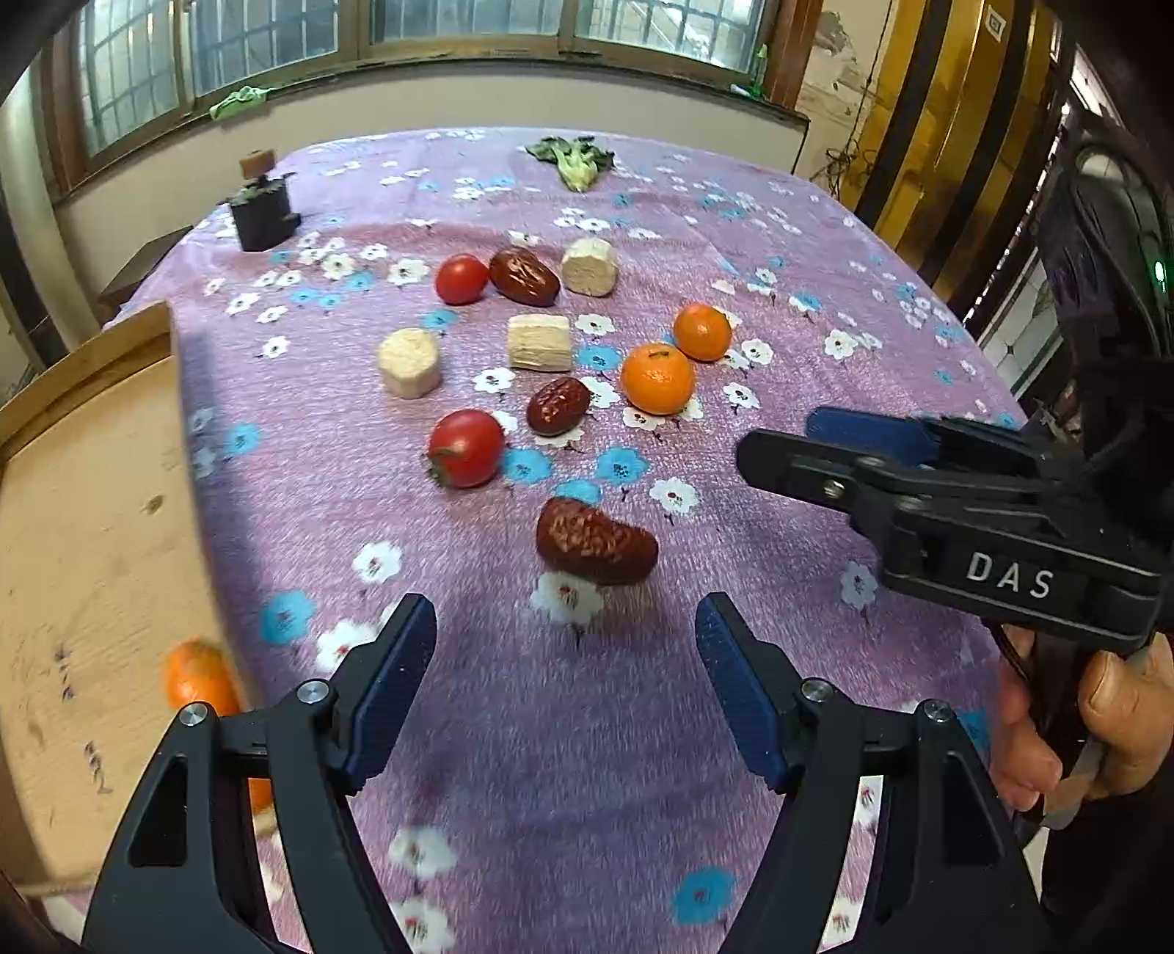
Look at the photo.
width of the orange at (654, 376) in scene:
1.4in
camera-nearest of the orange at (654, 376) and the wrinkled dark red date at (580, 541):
The wrinkled dark red date
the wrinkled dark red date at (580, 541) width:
0.9in
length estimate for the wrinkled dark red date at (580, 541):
1.7in
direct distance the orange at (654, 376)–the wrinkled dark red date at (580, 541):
3.6in
